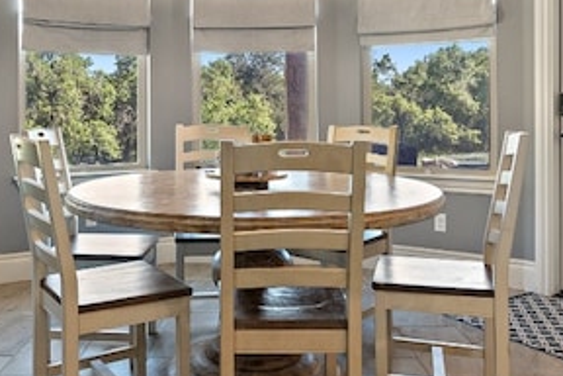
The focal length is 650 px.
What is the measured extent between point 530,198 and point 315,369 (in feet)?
5.82

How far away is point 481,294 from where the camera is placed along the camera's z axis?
2158mm

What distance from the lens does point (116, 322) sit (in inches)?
79.5

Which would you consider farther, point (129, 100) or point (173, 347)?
point (129, 100)

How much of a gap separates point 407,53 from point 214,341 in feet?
7.24

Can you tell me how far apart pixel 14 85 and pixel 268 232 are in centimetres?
249

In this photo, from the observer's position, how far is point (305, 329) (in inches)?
74.7

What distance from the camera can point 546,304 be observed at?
3507 mm

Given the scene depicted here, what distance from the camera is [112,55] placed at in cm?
396

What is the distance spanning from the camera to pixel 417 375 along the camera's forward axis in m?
2.61

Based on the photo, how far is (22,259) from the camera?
3.77 metres

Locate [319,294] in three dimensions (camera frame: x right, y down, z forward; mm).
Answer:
(132, 376, 2442)

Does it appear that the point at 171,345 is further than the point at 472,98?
No

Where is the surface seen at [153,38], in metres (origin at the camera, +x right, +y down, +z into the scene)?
(-0.81, -0.95, 4.00)

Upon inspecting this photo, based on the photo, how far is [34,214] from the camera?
212 cm

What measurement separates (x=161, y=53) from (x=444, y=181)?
1.90 m

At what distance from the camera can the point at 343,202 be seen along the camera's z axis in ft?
5.88

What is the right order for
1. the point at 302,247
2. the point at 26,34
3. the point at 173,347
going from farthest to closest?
1. the point at 26,34
2. the point at 173,347
3. the point at 302,247

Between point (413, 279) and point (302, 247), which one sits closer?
point (302, 247)

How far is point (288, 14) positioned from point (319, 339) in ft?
8.67

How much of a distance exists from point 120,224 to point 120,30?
2.26 metres

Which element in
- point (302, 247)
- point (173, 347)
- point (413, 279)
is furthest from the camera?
point (173, 347)

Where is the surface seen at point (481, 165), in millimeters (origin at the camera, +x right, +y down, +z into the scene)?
(1178, -148, 3955)
